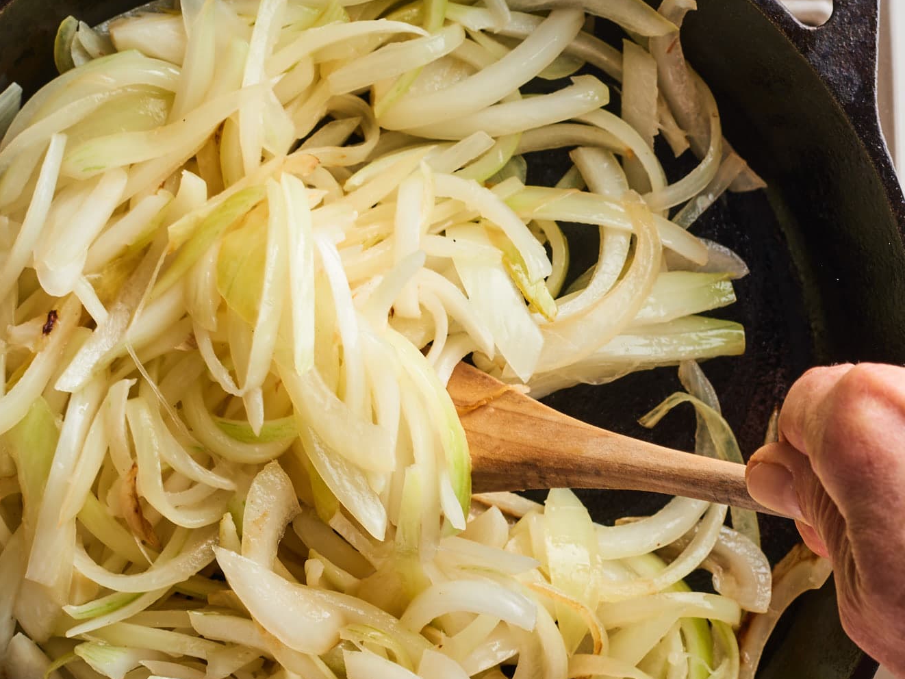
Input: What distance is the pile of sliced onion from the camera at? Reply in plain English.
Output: 48.4 cm, roughly.
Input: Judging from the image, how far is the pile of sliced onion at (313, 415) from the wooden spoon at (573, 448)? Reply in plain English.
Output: Estimated: 7.3 cm.
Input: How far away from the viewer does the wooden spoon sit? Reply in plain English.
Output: Roughly 48.5 cm from the viewpoint.
